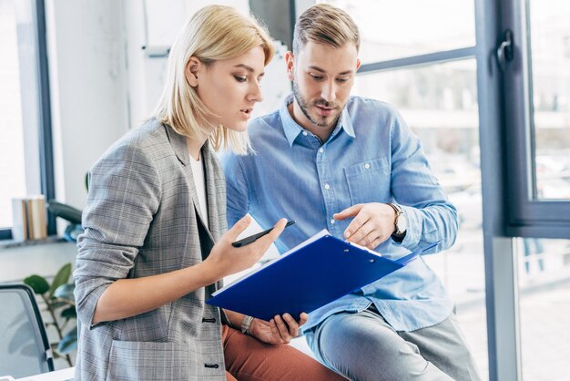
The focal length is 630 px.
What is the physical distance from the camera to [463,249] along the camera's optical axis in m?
2.26

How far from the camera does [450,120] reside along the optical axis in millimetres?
2264

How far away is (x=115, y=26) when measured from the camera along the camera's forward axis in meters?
3.10

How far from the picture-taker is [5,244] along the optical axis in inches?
110

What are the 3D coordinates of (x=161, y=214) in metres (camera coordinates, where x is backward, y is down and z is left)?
(-1.18, 0.04, 0.23)

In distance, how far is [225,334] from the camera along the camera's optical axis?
144 centimetres

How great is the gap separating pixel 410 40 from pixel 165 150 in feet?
4.74

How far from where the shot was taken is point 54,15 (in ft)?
9.62

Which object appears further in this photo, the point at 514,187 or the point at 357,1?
the point at 357,1

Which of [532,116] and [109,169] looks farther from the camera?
[532,116]

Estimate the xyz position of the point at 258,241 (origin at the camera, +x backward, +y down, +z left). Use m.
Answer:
(-1.11, 0.09, 0.05)

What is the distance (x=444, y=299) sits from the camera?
1.63 metres

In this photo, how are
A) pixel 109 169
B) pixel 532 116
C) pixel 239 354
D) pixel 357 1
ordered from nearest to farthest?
pixel 109 169
pixel 239 354
pixel 532 116
pixel 357 1

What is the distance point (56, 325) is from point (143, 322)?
1.85 metres

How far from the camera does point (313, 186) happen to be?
159 cm

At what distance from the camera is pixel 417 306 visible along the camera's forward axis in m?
1.55

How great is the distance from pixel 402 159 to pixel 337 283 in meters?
0.52

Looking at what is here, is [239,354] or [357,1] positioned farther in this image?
[357,1]

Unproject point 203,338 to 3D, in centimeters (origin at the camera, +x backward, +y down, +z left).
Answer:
(-123, 29, 16)

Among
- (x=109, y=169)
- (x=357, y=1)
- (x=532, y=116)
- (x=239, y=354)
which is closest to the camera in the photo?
(x=109, y=169)

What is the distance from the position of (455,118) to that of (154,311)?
1.45 meters

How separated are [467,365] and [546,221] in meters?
0.64

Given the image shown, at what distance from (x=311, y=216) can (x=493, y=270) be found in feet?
2.56
